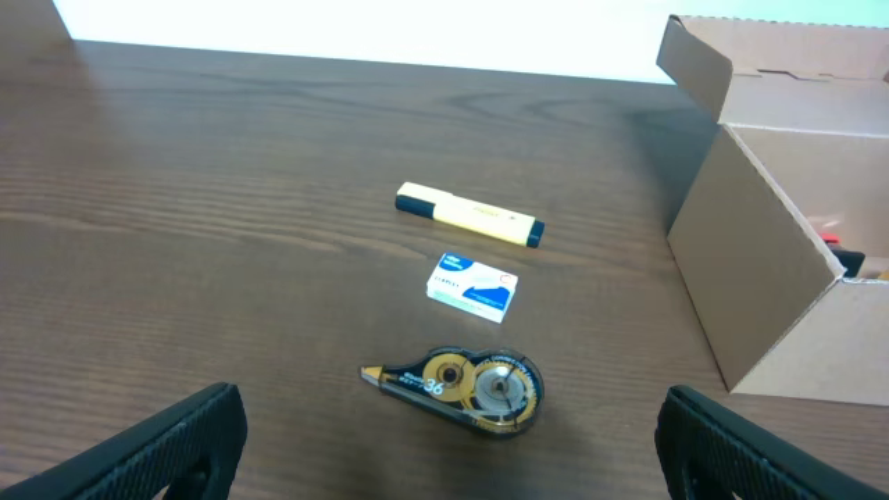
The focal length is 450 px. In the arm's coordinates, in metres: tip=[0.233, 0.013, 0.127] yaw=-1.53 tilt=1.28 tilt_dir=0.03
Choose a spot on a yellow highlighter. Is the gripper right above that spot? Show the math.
Yellow highlighter: at (510, 227)
Going straight down, the gripper lands: below the picture
Gap right in the picture ≈ 0.053 m
Gap up in the picture ≈ 0.212 m
Picture right, in the arm's axes = (cos(yaw), sin(yaw)) = (cos(-1.53), sin(-1.53)) = (0.041, -0.999)
Picture up, in the arm's axes = (-sin(yaw), cos(yaw)) = (0.999, 0.041)
Move = gap right × picture right + gap up × picture up = 0.053 × (0.041, -0.999) + 0.212 × (0.999, 0.041) = (0.214, -0.044) m
Target = tip + move = (0.233, 0.013) + (0.214, -0.044) = (0.447, -0.031) m
Length of the move = √(0.214² + (-0.044)²) = 0.218 m
Lined up (within 0.02 m)? 0.218 ≥ 0.02, so no
